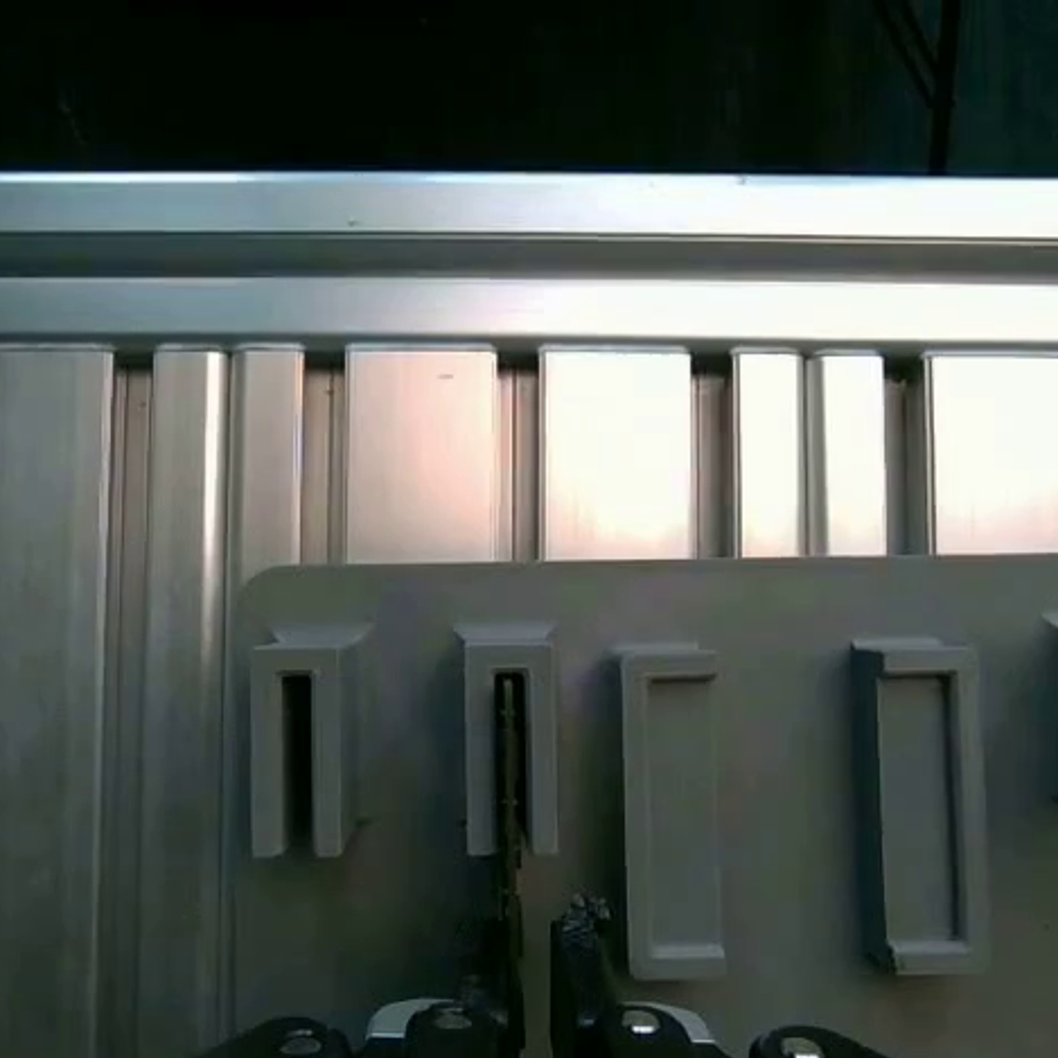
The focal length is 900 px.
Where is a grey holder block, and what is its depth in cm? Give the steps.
Position in the image: (917, 686)
Edges: (916, 638), (926, 974)
Apparent span = sqrt((926 - 916)**2 + (974 - 638)**2) = 336 px
Real span ~ 6.1 cm
Depth = focal length * real span / apparent span = 900 * 6.1 / 336 = 16.3 cm
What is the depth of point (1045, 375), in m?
0.183
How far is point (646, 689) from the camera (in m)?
0.163
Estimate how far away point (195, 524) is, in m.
0.182
